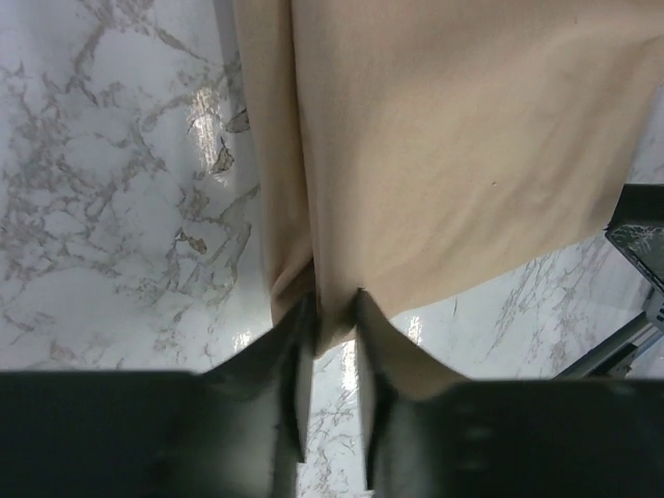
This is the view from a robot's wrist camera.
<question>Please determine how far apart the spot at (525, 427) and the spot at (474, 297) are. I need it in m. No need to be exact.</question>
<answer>0.24 m</answer>
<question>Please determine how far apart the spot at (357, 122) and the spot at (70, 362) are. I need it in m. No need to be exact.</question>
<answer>0.12 m</answer>
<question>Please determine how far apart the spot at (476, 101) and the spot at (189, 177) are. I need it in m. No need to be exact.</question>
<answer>0.10 m</answer>
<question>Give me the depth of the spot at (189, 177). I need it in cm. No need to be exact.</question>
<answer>13 cm</answer>
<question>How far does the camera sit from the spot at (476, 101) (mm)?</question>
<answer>148 mm</answer>
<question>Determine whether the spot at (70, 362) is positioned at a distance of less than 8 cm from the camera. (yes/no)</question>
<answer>No</answer>
